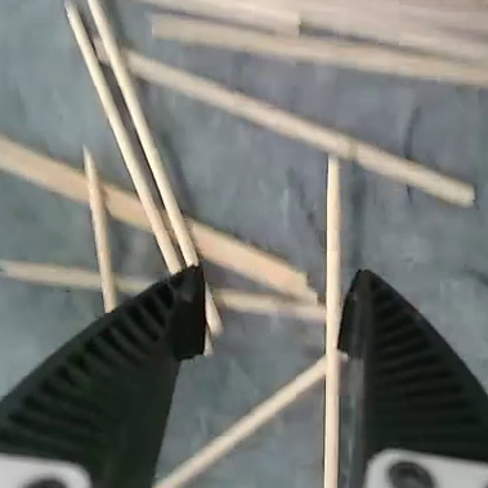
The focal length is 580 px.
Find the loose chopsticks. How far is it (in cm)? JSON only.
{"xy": [286, 125], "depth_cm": 26.1}
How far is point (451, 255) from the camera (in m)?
0.237
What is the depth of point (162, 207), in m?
0.284
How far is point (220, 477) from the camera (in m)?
0.275
